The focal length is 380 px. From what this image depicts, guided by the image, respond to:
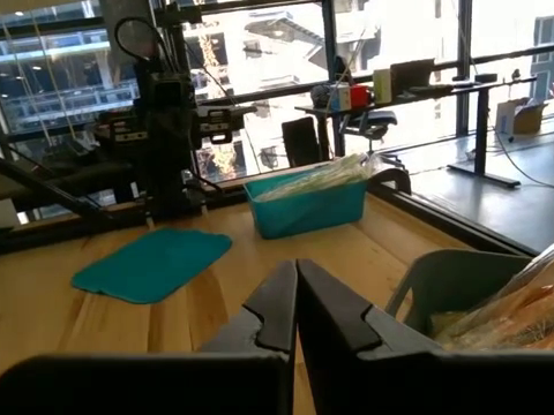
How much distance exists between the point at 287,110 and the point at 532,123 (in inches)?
105.81

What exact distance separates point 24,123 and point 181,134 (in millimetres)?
3491

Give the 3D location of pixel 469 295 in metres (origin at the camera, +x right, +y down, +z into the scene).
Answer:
(0.160, 0.074, 0.317)

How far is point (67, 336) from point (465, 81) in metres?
3.031

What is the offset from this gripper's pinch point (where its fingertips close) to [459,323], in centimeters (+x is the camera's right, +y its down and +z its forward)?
(12.7, 6.6, 16.8)

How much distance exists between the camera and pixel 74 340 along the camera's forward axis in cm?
39.9

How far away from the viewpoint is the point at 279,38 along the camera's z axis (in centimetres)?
353.1

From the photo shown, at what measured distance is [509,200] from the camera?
8.956 ft

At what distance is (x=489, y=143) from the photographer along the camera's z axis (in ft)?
12.740

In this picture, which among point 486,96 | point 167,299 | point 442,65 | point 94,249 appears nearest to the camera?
point 167,299

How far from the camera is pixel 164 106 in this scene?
0.567 meters

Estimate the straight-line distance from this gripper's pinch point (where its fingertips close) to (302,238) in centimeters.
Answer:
46.7

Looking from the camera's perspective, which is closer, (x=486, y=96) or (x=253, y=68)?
(x=486, y=96)

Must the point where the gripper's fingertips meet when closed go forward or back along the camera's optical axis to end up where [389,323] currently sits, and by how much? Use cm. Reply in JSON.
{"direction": "back", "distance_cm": 4.2}

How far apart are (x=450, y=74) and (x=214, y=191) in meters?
4.127

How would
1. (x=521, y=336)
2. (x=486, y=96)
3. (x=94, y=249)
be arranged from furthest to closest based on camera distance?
(x=486, y=96), (x=94, y=249), (x=521, y=336)

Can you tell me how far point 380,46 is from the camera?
3.807 meters

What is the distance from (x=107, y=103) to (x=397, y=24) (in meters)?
2.924

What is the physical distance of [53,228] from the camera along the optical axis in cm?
71.0

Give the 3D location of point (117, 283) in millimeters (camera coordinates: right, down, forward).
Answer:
(-222, 105, 510)

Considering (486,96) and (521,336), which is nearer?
(521,336)

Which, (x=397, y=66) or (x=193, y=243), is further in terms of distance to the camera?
(x=397, y=66)

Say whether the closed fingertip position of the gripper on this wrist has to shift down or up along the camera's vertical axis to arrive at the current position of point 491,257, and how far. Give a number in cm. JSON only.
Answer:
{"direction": "down", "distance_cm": 2.2}

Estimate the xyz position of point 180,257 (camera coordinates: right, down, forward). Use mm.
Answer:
(-146, 76, 561)

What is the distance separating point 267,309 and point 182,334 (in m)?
0.349

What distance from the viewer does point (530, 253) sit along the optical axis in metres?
0.422

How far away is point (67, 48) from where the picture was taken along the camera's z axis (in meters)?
3.143
